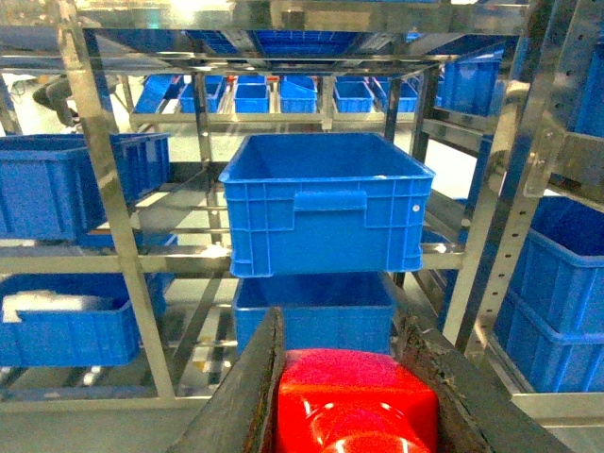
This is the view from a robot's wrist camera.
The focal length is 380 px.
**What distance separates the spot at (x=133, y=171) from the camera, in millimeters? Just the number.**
1004

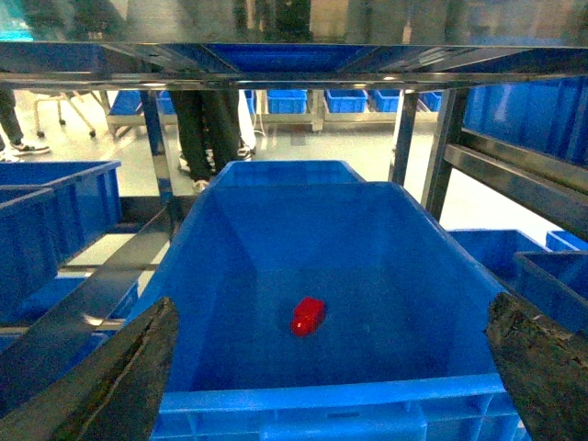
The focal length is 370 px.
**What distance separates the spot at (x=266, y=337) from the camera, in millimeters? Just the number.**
528

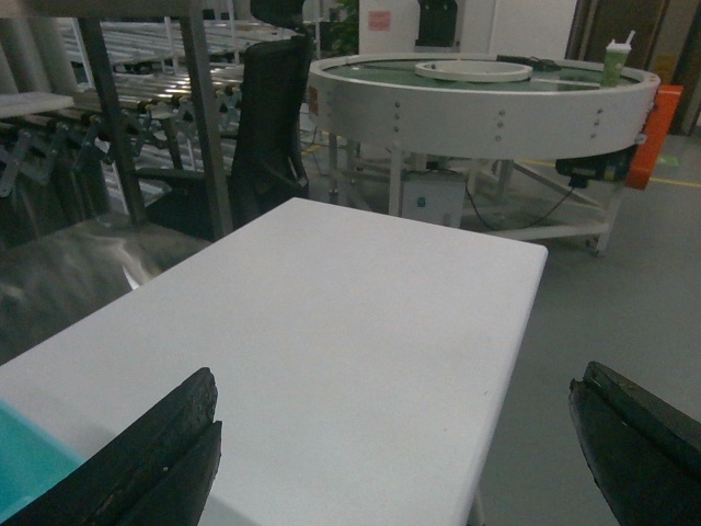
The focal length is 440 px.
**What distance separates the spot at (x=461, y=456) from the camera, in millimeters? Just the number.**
379

